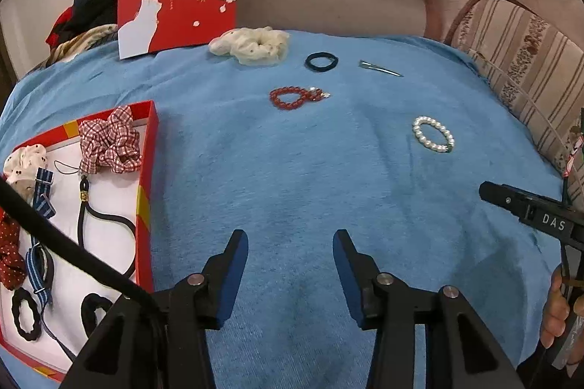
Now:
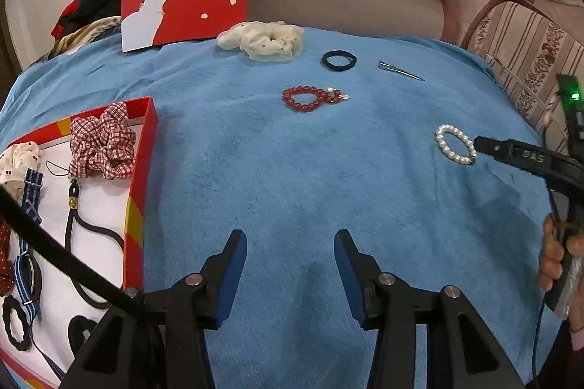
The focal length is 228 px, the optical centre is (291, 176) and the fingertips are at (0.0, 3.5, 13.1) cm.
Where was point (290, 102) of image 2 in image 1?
[276, 101]
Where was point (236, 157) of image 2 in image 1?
[230, 152]
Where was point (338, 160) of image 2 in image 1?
[321, 153]
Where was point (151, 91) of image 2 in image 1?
[151, 96]
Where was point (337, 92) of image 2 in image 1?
[319, 91]
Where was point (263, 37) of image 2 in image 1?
[251, 42]
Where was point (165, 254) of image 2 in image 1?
[170, 238]
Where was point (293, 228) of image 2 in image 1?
[284, 218]
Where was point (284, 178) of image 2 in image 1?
[274, 171]
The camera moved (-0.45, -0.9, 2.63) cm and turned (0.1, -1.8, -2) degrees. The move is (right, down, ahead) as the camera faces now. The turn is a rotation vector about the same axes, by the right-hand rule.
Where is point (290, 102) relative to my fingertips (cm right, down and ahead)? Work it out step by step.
In image 1: (276, 101)
Lens distortion: small
Corrected for the turn = (276, 101) rotated by (-0.1, 1.8, 2) degrees = (286, 101)
Shift in x = 286 - 290 = -4 px, too small to triangulate
Depth by eye ≈ 22.5 cm
Right of the camera ≈ -0.1 cm
Down from the camera ≈ -7.7 cm
Offset = (right, down, depth) - fingertips = (-0.1, -7.7, 22.5) - (0.0, 3.5, 13.1) = (-0.1, -11.2, 9.4) cm
Between the fingers? no
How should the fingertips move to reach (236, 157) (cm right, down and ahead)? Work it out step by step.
In image 1: (230, 152)
Lens distortion: small
Corrected for the turn = (230, 152) rotated by (-0.1, 1.8, 2) degrees = (238, 151)
Shift in y = 151 - 157 = -6 px, too small to triangulate
Depth by eye ≈ 17.8 cm
Right of the camera = (x - centre x) · depth / focal length = (236 - 291) · 17.8 / 228 = -4.3 cm
Down from the camera = (y - centre y) · depth / focal length = (157 - 176) · 17.8 / 228 = -1.5 cm
Offset = (right, down, depth) - fingertips = (-4.3, -1.5, 17.8) - (0.0, 3.5, 13.1) = (-4.3, -5.0, 4.7) cm
Between the fingers? no
